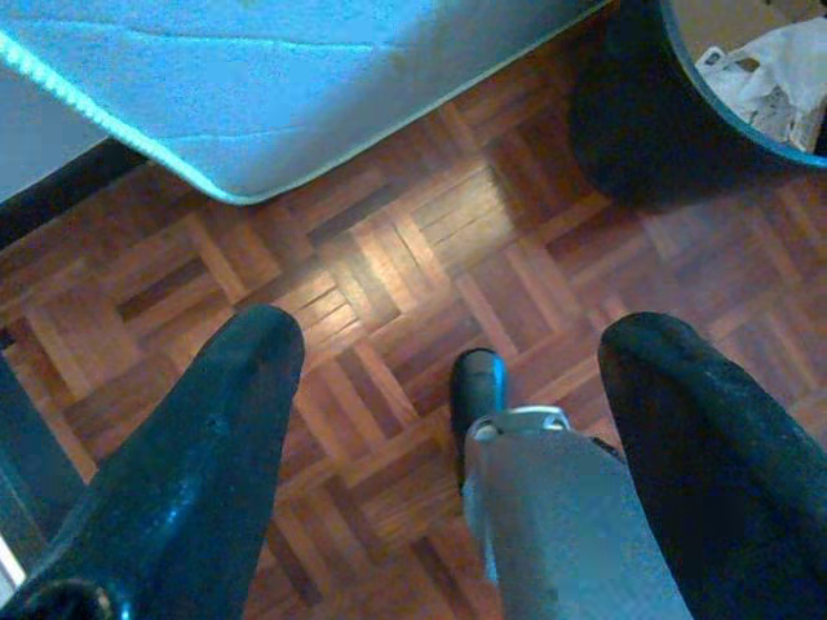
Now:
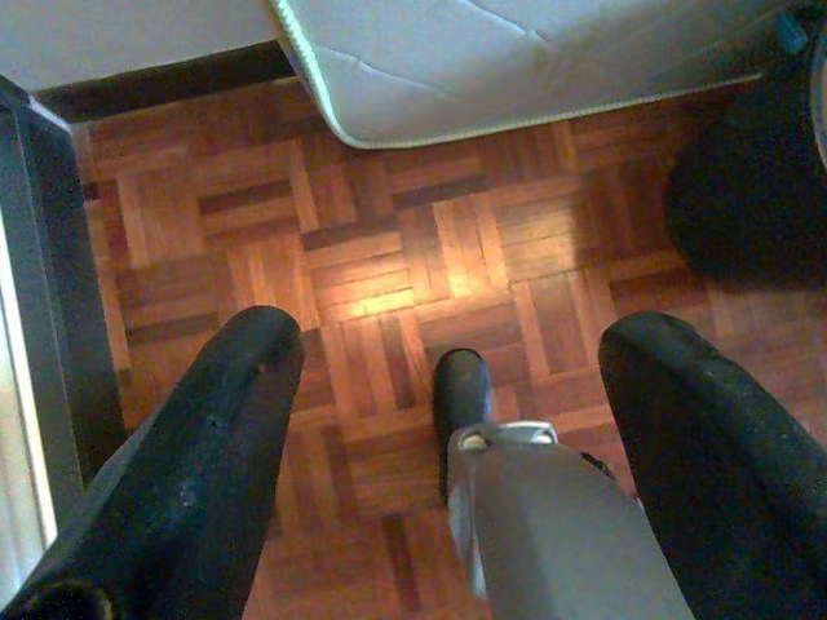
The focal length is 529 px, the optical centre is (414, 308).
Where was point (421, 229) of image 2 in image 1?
[348, 258]
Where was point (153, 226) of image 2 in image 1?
[81, 350]
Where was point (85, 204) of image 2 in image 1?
[4, 353]
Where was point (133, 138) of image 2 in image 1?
[26, 270]
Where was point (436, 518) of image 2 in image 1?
[458, 526]
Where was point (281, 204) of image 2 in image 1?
[201, 283]
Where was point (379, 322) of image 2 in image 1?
[339, 363]
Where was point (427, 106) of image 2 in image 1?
[305, 143]
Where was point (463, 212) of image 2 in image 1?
[382, 227]
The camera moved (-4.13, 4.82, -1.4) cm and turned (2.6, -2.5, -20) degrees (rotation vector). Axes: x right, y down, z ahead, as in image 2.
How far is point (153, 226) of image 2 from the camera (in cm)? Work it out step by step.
Match in image 1: (81, 350)
Lens distortion: small
Without the rotation = (81, 350) rotated by (-2.6, 2.5, 20) degrees = (114, 263)
Shift in x = 114 − 153 = -39 px
Pixels from centre = 114 − 414 = -300 px
Depth = (focal length × move right − pixels from centre × move ahead) ÷ shift = (529 × (-4.13) − (-300) × (-1.4)) ÷ (-39) = (-2184.77 − 420) ÷ (-39) = -2604.77 ÷ (-39) = 66.8 cm
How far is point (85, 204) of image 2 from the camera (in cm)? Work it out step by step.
Match in image 1: (4, 353)
Lens distortion: small
Without the rotation = (4, 353) rotated by (-2.6, 2.5, 20) degrees = (45, 240)
Shift in x = 45 − 85 = -40 px
Pixels from centre = 45 − 414 = -369 px
Depth = (focal length × move right − pixels from centre × move ahead) ÷ shift = (529 × (-4.13) − (-369) × (-1.4)) ÷ (-40) = (-2184.77 − 516.6) ÷ (-40) = -2701.37 ÷ (-40) = 67.5 cm
